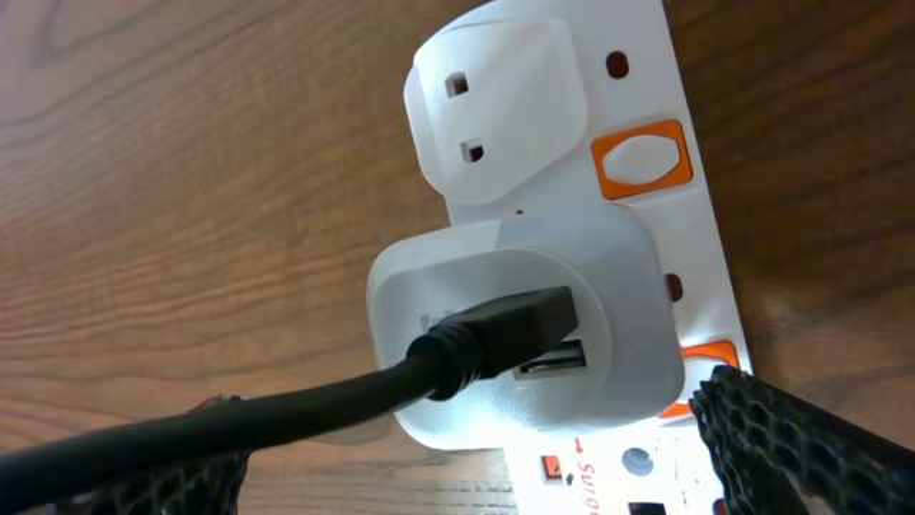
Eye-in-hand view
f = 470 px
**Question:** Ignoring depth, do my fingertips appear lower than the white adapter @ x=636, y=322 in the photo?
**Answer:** Yes.

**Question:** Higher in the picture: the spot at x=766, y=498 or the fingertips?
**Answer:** The fingertips.

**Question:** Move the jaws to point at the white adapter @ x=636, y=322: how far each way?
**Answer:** 3.3 centimetres right and 2.6 centimetres up.

